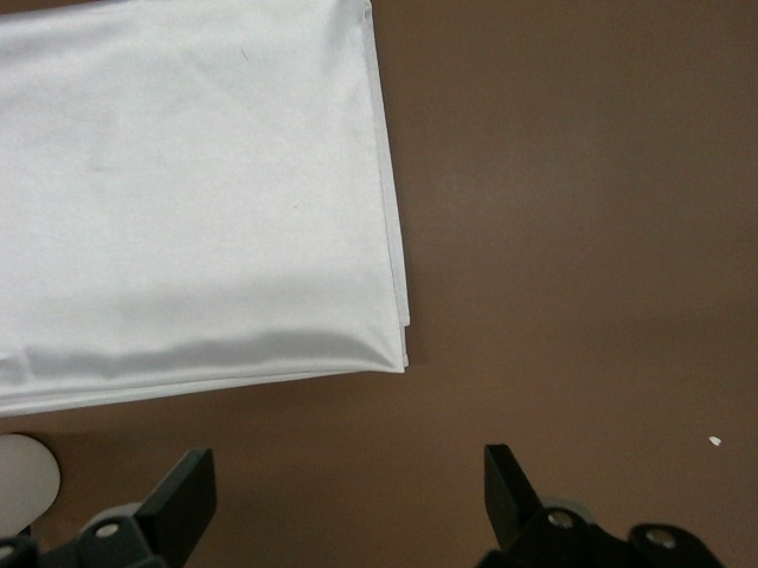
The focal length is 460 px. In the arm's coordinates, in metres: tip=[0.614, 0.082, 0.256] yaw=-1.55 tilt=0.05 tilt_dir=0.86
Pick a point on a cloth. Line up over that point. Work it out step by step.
Cloth: pixel (201, 225)
Where the gripper would land: (377, 330)
Gap right in the image ~ -0.156 m
Gap up in the image ~ 0.095 m
Image right, in the arm's axes = (cos(yaw), sin(yaw)) = (cos(-1.55), sin(-1.55)) = (0.021, -1.000)
Image up, in the arm's axes = (-sin(yaw), cos(yaw)) = (1.000, 0.021)
Move = gap right * image right + gap up * image up = -0.156 * (0.021, -1.000) + 0.095 * (1.000, 0.021) = (0.092, 0.158) m
Target = tip + move = (0.614, 0.082) + (0.092, 0.158) = (0.706, 0.240) m
Length of the move = sqrt(0.092**2 + 0.158**2) = 0.183 m
Lined up to begin with (within 0.02 m)? 0.183 >= 0.02, so no
